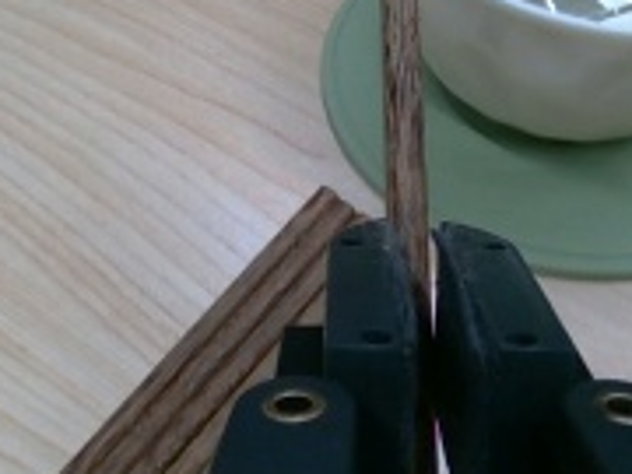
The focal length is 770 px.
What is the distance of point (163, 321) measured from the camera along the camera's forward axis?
0.209 m

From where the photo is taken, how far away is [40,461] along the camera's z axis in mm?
187

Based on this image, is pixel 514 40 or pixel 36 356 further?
pixel 36 356

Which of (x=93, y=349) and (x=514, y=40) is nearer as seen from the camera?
(x=514, y=40)

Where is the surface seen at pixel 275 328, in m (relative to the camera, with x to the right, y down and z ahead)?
(-0.010, 0.024, 0.200)

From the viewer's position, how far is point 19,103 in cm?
25.7

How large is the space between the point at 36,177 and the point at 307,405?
7.44 inches

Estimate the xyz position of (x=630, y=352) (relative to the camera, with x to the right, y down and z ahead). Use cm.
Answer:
(8.5, 3.1, 20.1)

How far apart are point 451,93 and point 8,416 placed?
0.534 ft

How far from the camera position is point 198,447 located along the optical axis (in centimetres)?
18.3

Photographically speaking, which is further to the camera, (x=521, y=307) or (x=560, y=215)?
(x=560, y=215)

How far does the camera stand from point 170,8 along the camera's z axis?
28.3 centimetres

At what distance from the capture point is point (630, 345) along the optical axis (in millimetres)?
202

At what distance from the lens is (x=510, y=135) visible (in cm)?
23.9

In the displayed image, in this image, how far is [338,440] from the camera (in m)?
0.067

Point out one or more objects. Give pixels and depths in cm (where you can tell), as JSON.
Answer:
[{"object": "spoon", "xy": [595, 1]}, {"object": "green mat", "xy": [595, 205], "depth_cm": 22.3}]

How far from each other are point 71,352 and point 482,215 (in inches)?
4.75

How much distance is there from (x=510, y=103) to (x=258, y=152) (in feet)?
0.261
